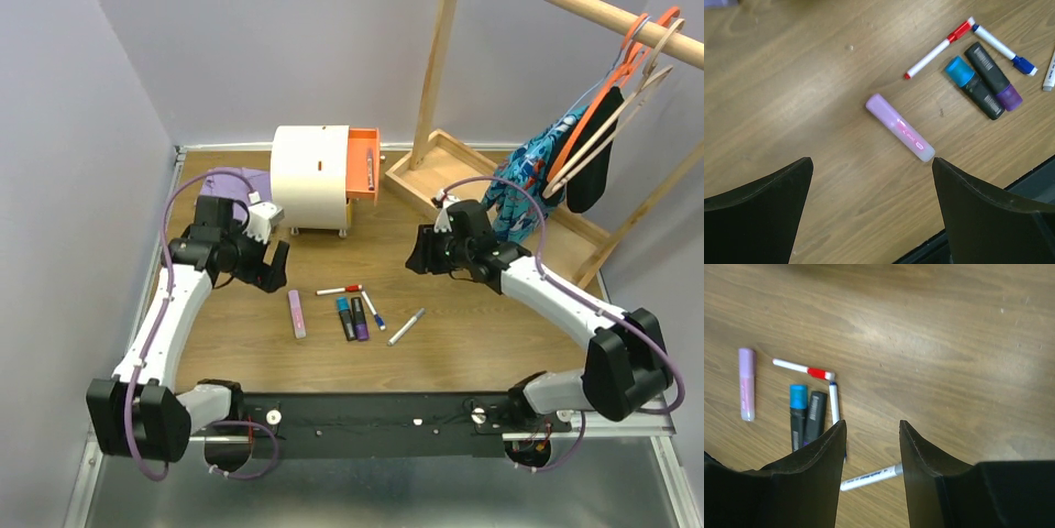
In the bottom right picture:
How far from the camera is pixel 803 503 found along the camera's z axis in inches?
2.66

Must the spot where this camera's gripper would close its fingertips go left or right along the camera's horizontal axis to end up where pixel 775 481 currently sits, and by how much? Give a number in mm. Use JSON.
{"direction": "left", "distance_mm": 19}

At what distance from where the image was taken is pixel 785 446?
0.342 m

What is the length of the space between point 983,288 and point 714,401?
18.72 inches

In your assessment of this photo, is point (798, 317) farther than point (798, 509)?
Yes

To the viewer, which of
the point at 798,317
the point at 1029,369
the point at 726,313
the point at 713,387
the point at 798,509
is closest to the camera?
the point at 798,509

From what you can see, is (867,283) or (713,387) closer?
(867,283)

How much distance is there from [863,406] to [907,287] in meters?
0.151

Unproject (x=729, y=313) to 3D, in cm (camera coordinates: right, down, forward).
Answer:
(-25.9, -14.2, 36.5)

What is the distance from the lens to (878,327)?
26.3 centimetres

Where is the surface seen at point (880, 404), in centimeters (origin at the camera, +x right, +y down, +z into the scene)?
(-0.1, 1.0, 27.2)

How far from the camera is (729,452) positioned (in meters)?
0.400

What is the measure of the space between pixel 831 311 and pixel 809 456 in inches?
9.72

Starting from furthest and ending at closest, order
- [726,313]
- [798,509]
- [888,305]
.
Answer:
[726,313] → [888,305] → [798,509]

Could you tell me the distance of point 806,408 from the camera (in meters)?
0.308

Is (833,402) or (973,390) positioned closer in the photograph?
(973,390)

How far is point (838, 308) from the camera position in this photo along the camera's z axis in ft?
0.928

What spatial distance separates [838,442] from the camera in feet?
0.385

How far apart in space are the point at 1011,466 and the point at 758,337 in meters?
0.392

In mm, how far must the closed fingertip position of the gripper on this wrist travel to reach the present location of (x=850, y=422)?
147

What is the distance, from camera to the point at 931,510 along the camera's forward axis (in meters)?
0.060

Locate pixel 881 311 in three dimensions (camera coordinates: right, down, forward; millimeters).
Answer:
(1, -104, 260)

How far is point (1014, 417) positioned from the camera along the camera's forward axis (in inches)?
8.52

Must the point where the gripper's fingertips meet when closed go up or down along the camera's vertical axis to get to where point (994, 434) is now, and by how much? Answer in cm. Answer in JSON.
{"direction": "down", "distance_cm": 2.0}

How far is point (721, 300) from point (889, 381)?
34.0cm

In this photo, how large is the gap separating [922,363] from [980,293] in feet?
0.299

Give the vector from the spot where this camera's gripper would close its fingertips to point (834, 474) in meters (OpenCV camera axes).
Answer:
(-0.018, 0.020, -0.039)
